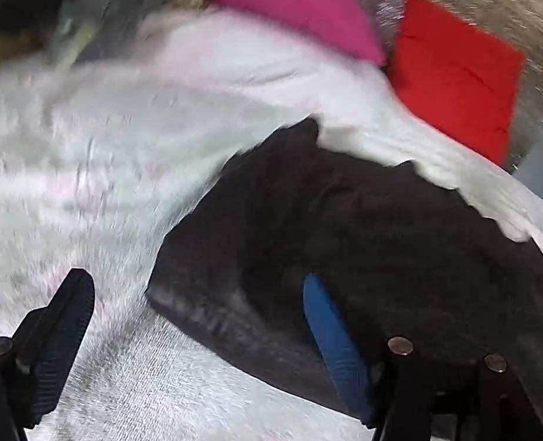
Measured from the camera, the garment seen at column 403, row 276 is 31.6 cm away.
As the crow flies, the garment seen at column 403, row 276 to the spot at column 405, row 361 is 25.5 cm.
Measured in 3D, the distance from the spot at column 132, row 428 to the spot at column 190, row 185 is 24.7 cm.
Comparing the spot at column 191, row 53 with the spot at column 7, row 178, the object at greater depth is the spot at column 191, row 53.
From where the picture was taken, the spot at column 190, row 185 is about 37.0 cm away.
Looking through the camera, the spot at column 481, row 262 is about 38.9 cm away.
